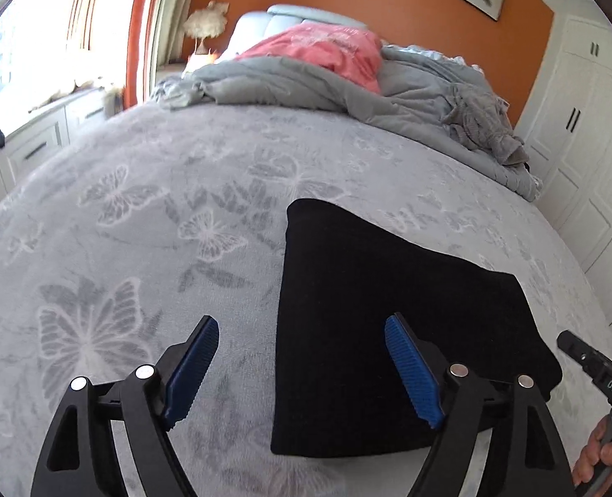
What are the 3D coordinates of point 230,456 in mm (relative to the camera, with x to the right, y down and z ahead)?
(-48, 133, 120)

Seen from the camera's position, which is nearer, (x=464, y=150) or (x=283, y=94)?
(x=283, y=94)

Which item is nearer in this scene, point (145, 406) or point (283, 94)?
point (145, 406)

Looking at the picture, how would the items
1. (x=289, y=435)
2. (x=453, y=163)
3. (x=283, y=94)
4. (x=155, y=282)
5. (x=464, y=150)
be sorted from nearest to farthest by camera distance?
(x=289, y=435) < (x=155, y=282) < (x=283, y=94) < (x=453, y=163) < (x=464, y=150)

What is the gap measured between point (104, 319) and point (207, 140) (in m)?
0.36

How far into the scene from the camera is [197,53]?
1.28 metres

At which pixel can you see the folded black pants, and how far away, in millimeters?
(384, 305), 178 millimeters

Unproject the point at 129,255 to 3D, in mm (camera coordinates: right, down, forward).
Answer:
(-169, 6, 206)

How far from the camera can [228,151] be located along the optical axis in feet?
1.29

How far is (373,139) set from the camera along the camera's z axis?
659mm

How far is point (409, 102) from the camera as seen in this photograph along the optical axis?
3.067 feet

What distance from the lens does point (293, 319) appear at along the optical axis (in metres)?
0.16

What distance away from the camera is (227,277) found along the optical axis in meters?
0.22

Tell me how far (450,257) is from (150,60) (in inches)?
70.67

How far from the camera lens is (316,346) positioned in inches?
5.70

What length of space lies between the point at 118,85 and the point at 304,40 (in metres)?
1.17

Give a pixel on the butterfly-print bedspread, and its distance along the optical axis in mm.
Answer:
(114, 230), 220 mm

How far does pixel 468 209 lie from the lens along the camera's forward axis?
50.1 cm

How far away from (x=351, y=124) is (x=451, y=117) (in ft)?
2.02
